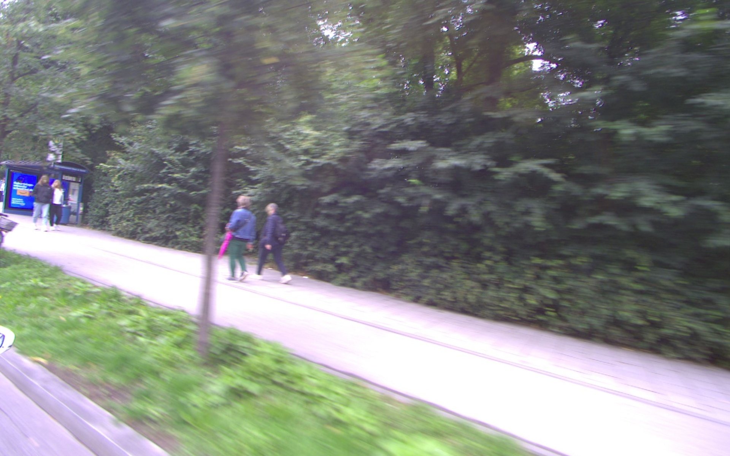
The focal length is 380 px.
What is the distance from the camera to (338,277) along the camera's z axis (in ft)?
28.7

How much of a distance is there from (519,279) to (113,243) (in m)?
11.1

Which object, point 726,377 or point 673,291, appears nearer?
point 726,377

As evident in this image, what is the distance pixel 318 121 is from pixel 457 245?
4.68 metres

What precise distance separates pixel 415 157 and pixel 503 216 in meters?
1.92

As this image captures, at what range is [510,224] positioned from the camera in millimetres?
6759

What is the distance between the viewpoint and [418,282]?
25.1 feet

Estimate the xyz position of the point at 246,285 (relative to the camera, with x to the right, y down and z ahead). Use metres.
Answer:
(-2.26, 0.86, 7.08)

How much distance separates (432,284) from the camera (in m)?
7.55

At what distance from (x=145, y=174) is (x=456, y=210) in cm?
1192

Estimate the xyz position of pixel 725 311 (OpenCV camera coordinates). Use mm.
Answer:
(5063, 999, 5291)

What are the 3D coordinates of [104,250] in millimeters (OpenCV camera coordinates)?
(-6528, 310, 9356)

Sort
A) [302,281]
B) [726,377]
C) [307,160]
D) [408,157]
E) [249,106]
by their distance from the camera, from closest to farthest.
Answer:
[249,106]
[726,377]
[408,157]
[302,281]
[307,160]

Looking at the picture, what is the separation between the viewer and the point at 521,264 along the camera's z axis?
668 cm

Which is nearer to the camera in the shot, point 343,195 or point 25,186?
point 343,195

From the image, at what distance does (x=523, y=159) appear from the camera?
21.1 ft

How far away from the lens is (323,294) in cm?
718

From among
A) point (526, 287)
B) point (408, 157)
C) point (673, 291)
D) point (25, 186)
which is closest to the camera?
point (673, 291)

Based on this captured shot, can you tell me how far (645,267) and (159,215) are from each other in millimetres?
13462

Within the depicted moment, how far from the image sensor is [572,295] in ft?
20.5

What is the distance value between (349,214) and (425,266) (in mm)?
1911

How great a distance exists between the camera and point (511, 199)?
21.4 ft
